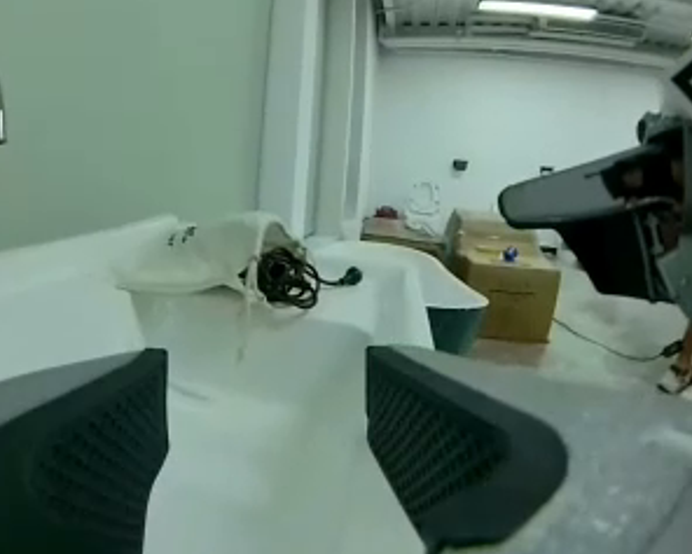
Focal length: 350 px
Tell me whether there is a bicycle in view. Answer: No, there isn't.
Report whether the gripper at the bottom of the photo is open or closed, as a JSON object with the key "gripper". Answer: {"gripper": "open"}
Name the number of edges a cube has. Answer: 12 edges
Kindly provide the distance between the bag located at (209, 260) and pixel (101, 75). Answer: Roughly 1.6 feet.
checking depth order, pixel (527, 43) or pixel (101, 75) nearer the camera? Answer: Pixel (101, 75) is closest.
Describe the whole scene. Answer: Two dark, textured gripper fingers reach in over a smooth white tub-like object, with a whitish bag and a coiled black cable resting on its far rim. Cardboard boxes stand on the floor in the background against a white wall, and part of another robotic arm or gripper appears on the right. A ceiling light is on near the top of the photo.
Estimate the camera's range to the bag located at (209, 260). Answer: The camera is 1.5 feet from the bag located at (209, 260).
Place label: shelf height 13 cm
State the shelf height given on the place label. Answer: 13 cm
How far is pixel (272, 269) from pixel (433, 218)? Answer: That's roughly 13.1 feet.
